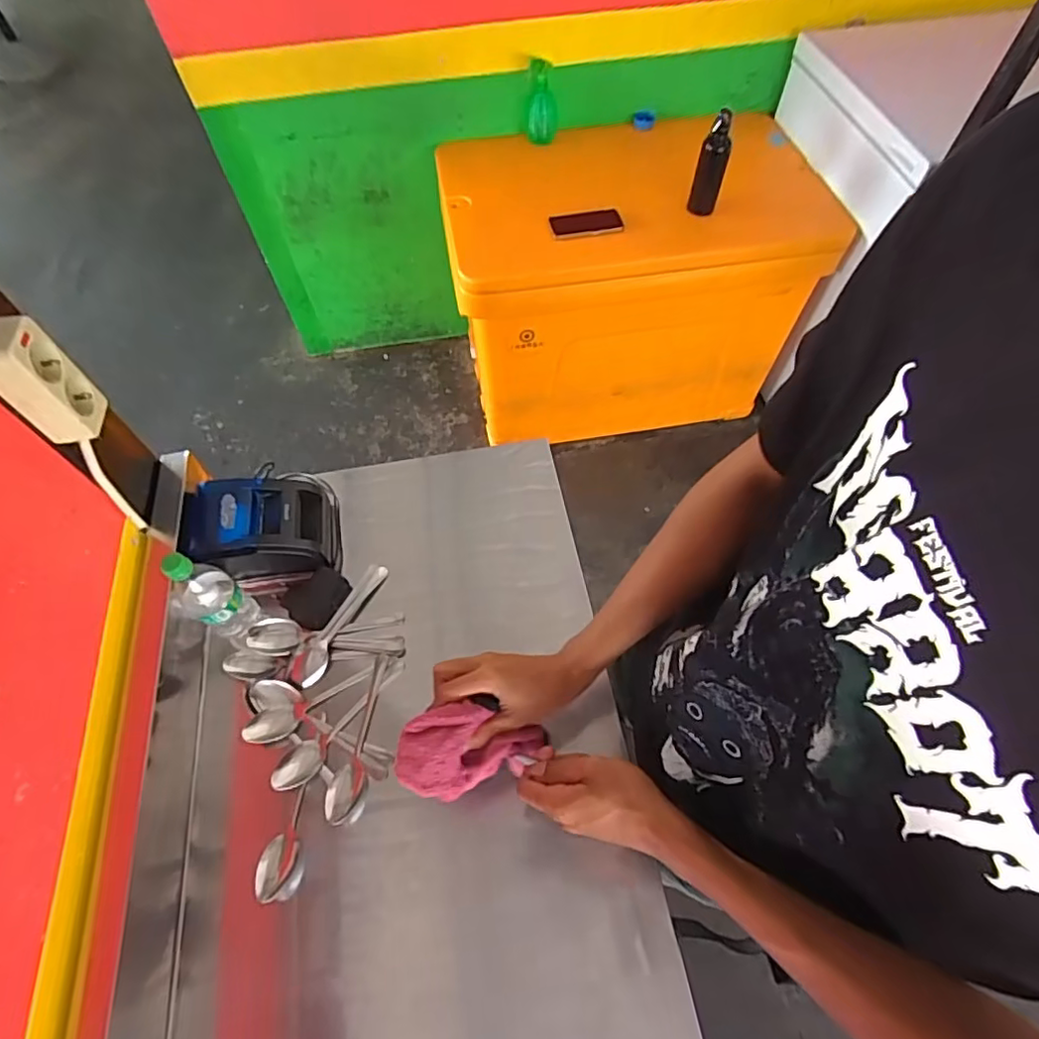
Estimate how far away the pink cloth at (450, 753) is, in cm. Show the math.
Edge pixels: (397, 780), (541, 726)
Real size parallel to the image plane ≈ 13.5 cm
Apparent size = √((541 − 397)² + (780 − 726)²) = 154 px
Focal length ≈ 580 px
Depth = focal length × real size ÷ apparent size = 580 × 13.5 ÷ 154 = 50.8 cm
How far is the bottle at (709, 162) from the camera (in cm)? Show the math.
Edge pixels: (726, 108), (698, 216)
Real size parallel to the image plane ≈ 25.8 cm
Apparent size = √((726 − 698)² + (216 − 108)²) = 112 px
Depth = focal length × real size ÷ apparent size = 580 × 25.8 ÷ 112 = 133.6 cm
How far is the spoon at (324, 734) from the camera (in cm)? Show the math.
Edge pixels: (256, 683), (388, 683)
Real size parallel to the image plane ≈ 14.9 cm
Apparent size = 388 − 256 = 132 px
Depth = focal length × real size ÷ apparent size = 580 × 14.9 ÷ 132 = 65.5 cm
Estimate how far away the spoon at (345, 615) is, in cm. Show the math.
Edge pixels: (375, 566), (298, 684)
Real size parallel to the image plane ≈ 17.7 cm
Apparent size = √((375 − 298)² + (684 − 566)²) = 141 px
Depth = focal length × real size ÷ apparent size = 580 × 17.7 ÷ 141 = 72.8 cm
